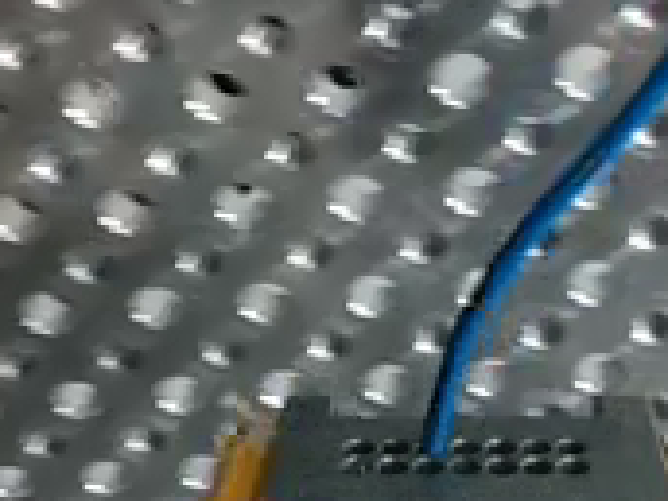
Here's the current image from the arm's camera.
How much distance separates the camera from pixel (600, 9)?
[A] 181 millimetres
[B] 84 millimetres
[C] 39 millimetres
[A] 181 millimetres
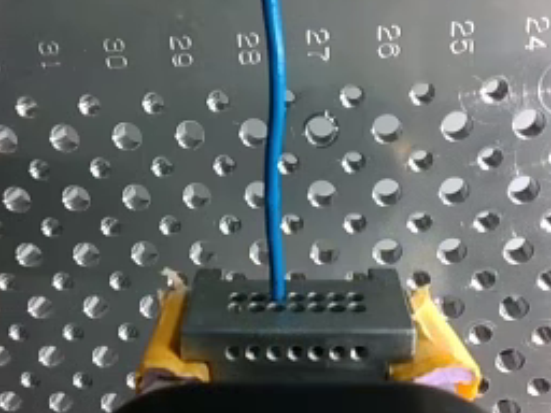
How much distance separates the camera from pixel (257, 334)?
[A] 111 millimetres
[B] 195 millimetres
[A] 111 millimetres
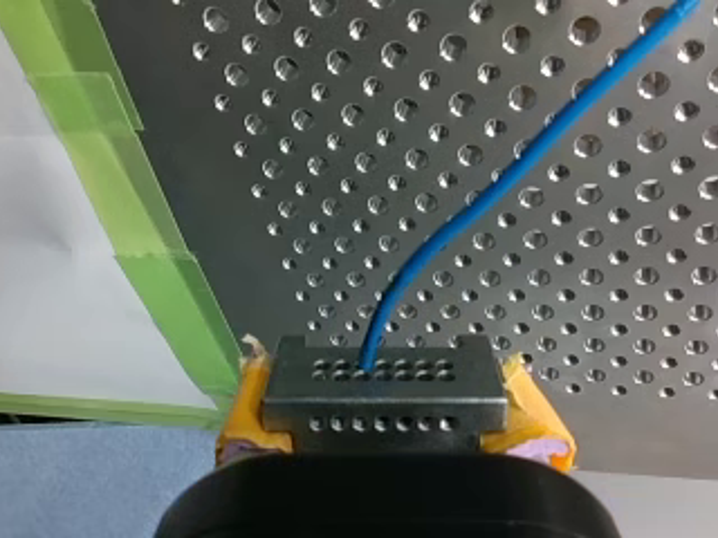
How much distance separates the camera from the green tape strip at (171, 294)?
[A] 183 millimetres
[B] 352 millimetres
[B] 352 millimetres
